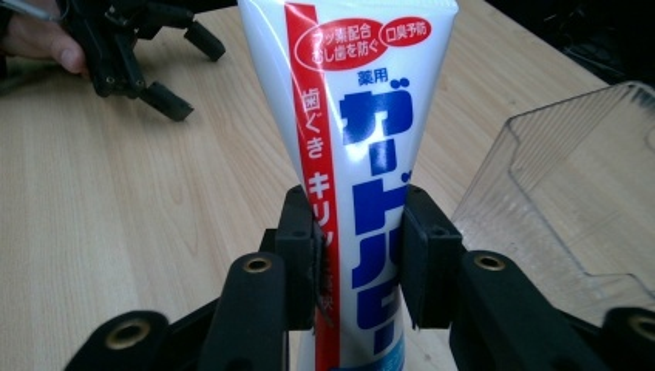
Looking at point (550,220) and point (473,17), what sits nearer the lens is point (550,220).
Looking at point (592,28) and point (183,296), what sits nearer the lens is point (183,296).
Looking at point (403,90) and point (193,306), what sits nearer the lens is point (403,90).
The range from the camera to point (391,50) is 72 mm.
